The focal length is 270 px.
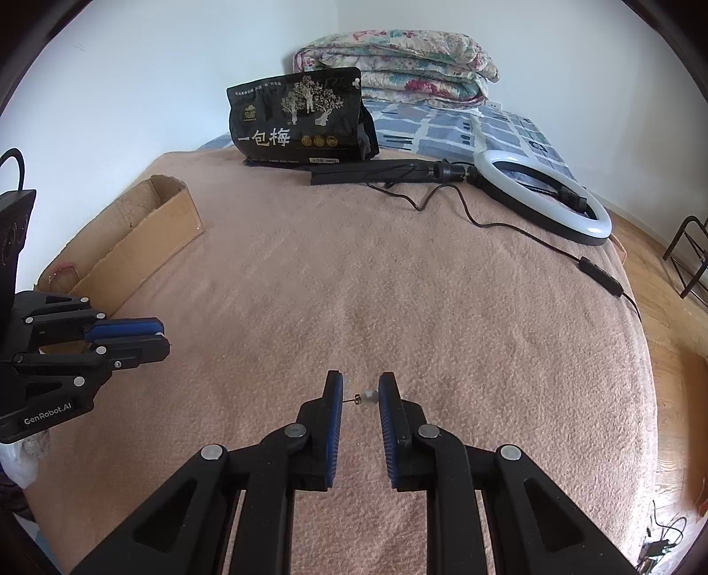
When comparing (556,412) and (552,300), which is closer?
(556,412)

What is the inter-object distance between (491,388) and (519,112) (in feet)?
4.82

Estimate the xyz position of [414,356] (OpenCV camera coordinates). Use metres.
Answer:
(0.040, 0.034, 0.180)

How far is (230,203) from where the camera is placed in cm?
32.1

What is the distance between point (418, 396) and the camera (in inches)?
6.42

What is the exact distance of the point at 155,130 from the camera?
443 millimetres

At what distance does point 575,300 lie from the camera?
0.20 metres

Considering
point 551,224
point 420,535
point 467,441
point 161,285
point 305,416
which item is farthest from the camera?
point 551,224

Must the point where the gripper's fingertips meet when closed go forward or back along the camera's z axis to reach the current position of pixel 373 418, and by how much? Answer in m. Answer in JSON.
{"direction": "forward", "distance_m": 0.026}

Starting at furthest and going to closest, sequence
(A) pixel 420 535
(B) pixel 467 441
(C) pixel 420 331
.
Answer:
(C) pixel 420 331
(B) pixel 467 441
(A) pixel 420 535

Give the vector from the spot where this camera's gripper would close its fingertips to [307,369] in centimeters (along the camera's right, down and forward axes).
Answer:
(-3.3, 0.5, 4.8)

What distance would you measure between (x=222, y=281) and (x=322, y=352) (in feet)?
0.41

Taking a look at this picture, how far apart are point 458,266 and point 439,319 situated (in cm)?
6.7

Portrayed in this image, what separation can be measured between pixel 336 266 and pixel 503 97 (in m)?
1.41

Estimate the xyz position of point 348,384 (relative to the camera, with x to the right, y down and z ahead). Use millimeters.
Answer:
(-5, 49, 170)

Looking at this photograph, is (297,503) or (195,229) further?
(195,229)

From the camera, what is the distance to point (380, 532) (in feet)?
0.37

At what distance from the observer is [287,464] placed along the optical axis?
65 millimetres

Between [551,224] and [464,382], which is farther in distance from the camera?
[551,224]

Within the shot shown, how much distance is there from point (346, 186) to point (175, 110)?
2.033 feet

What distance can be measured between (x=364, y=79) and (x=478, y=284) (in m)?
0.95

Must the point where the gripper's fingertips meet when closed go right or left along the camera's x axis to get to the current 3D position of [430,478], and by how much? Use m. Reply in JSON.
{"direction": "right", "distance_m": 0.020}

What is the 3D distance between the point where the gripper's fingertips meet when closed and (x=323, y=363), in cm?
5.5

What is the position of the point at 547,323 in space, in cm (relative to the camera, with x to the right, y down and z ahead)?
(16.3, 1.4, 19.0)

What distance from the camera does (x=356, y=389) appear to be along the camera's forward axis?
0.17 meters

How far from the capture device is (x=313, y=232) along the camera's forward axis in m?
0.27

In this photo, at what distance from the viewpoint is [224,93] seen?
0.58 meters
